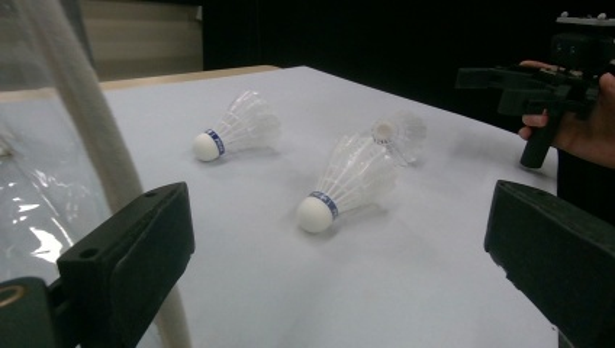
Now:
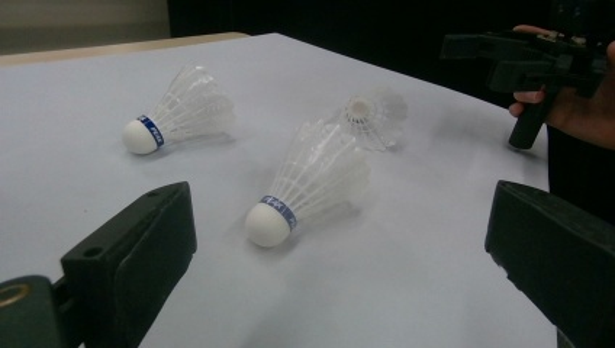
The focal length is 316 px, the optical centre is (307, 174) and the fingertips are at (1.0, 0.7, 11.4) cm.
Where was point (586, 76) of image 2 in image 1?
[581, 102]
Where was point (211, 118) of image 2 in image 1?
[262, 133]
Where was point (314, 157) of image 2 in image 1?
[352, 161]
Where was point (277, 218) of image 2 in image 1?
[323, 208]
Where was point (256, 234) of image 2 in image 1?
[305, 221]
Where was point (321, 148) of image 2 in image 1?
[357, 155]
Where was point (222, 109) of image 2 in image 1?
[272, 126]
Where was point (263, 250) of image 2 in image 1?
[310, 235]
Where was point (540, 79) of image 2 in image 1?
[541, 104]
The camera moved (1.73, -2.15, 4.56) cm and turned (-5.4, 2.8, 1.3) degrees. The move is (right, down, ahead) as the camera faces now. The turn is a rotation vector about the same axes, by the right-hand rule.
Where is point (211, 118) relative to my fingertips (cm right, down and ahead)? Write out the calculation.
In image 1: (262, 133)
Lens distortion: small
With the camera's turn undone = (262, 133) rotated by (5.4, -2.8, -1.3) degrees = (244, 103)
Shift in x = 244 - 211 = 33 px
Pixels from centre = 244 - 307 = -63 px
Depth = (focal length * move right - pixels from centre * move ahead) / shift = (316 * 1.73 - (-63) * 4.56) / 33 = (546.68 - (-287.28)) / 33 = 833.96 / 33 = 25.3 cm
Right of the camera = (x - centre x) * depth / focal length = (211 - 307) * 25.3 / 316 = -7.7 cm
Down from the camera = (y - centre y) * depth / focal length = (118 - 174) * 25.3 / 316 = -4.5 cm
From the fingertips = (right, down, depth) - fingertips = (-7.7, -4.5, 25.3) - (1.0, 0.7, 11.4) = (-8.7, -5.2, 13.9) cm
Between the fingers? no
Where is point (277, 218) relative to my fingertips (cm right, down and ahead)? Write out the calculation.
In image 1: (323, 208)
Lens distortion: small
With the camera's turn undone = (323, 208) rotated by (5.4, -2.8, -1.3) degrees = (308, 178)
Shift in y = 178 - 218 = -40 px
Pixels from centre = 178 - 174 = 4 px
Depth = (focal length * move down - pixels from centre * move ahead) / shift = (316 * (-2.15) - 4 * 4.56) / (-40) = (-679.4 - 18.24) / (-40) = -697.64 / (-40) = 17.4 cm
Right of the camera = (x - centre x) * depth / focal length = (277 - 307) * 17.4 / 316 = -1.7 cm
Down from the camera = (y - centre y) * depth / focal length = (218 - 174) * 17.4 / 316 = 2.4 cm
From the fingertips = (right, down, depth) - fingertips = (-1.7, 2.4, 17.4) - (1.0, 0.7, 11.4) = (-2.7, 1.7, 6.0) cm
Between the fingers? no
